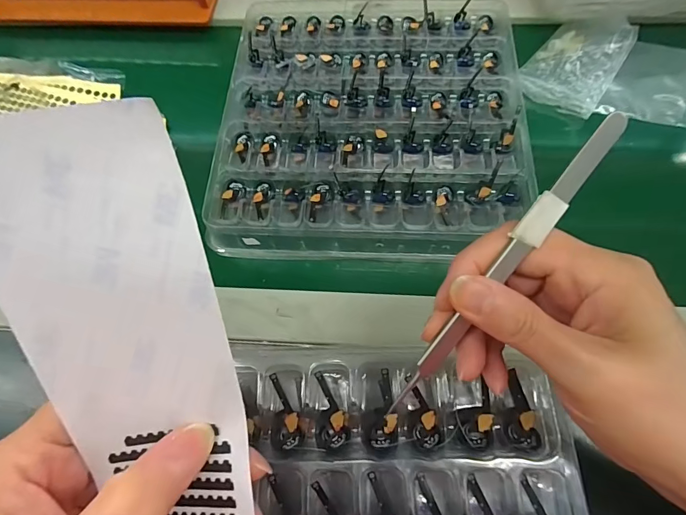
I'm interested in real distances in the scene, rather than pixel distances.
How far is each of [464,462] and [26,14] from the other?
24.95 inches

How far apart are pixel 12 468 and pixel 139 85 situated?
2.200 ft

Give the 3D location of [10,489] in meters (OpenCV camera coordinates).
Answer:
(-0.105, 0.073, 0.122)

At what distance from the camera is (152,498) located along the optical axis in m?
0.118

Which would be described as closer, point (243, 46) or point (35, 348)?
point (35, 348)

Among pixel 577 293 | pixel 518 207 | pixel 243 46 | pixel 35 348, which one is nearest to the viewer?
pixel 35 348

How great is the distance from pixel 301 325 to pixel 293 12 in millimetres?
314

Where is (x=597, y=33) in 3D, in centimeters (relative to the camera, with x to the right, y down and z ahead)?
(24.8, -21.9, 37.6)

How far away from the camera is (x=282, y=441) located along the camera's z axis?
20.6 cm

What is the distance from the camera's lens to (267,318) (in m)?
0.296

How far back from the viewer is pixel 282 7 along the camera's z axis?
1.263ft

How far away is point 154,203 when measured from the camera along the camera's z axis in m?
0.112

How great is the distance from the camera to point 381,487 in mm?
191

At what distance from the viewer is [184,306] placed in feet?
0.411

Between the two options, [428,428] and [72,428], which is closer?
[72,428]

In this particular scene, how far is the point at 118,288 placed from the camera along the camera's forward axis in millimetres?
120

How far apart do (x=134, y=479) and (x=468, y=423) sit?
15.6 centimetres

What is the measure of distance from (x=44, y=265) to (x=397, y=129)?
280mm

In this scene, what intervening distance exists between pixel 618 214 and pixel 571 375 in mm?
880

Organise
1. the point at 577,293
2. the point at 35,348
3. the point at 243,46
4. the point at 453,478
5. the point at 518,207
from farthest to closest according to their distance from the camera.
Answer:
1. the point at 243,46
2. the point at 518,207
3. the point at 453,478
4. the point at 577,293
5. the point at 35,348

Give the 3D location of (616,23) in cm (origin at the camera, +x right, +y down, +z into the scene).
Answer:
(26.1, -22.3, 36.7)

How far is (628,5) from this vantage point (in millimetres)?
357
